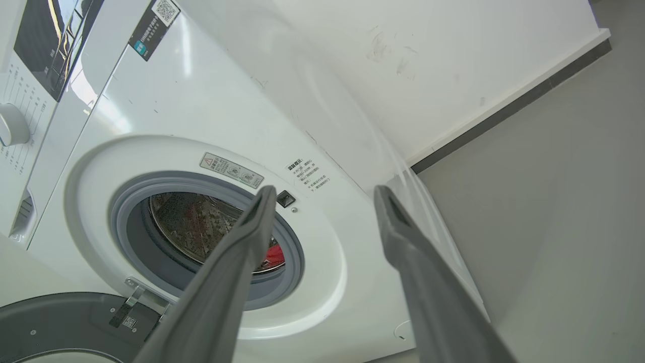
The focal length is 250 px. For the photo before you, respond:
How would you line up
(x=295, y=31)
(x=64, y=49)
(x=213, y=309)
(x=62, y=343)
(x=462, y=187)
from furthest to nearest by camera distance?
1. (x=462, y=187)
2. (x=295, y=31)
3. (x=62, y=343)
4. (x=64, y=49)
5. (x=213, y=309)

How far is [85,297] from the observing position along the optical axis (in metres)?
0.448

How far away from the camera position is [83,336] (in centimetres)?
42.2

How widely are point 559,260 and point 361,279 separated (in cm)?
41.2

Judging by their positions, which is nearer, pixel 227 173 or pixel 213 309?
pixel 213 309

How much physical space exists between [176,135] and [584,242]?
73.1 centimetres

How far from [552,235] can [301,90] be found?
601 millimetres

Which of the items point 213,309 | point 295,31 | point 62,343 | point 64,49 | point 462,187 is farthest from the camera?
point 462,187

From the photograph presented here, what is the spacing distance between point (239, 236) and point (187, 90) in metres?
0.244

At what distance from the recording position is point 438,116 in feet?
2.833

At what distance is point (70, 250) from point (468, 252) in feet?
2.834

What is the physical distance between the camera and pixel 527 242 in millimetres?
543

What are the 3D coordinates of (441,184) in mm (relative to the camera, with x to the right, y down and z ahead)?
(420, 25, 864)

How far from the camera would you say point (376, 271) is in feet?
1.306

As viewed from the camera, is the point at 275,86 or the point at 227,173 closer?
the point at 275,86

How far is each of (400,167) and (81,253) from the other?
737 mm

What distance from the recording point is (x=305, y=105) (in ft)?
1.110

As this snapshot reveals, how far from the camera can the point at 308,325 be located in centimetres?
51.1

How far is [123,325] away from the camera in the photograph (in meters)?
0.465

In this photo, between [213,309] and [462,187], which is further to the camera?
[462,187]

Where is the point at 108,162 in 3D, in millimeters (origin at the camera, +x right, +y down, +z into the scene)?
(-301, -22, 344)

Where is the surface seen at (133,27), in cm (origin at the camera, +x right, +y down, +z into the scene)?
(-18.5, -14.7, 23.8)

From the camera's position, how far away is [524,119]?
78.4 centimetres
